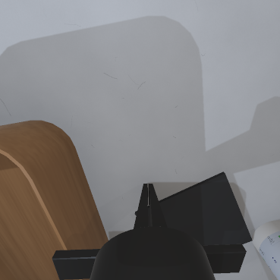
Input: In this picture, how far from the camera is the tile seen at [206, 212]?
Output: Relative to the camera, the tile seen at [206, 212] sits at a depth of 17.0 cm.
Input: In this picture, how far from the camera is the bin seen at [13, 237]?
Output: Relative to the camera, the bin seen at [13, 237] sits at a depth of 19.2 cm.
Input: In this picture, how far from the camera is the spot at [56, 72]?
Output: Relative to the camera, the spot at [56, 72] sits at a depth of 14.6 cm.
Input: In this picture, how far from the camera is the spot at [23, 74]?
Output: Relative to the camera, the spot at [23, 74] sits at a depth of 14.8 cm.
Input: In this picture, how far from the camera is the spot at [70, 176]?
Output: Relative to the camera, the spot at [70, 176] sits at a depth of 14.3 cm.
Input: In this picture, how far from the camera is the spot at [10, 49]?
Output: Relative to the camera, the spot at [10, 49] sits at a depth of 14.4 cm.
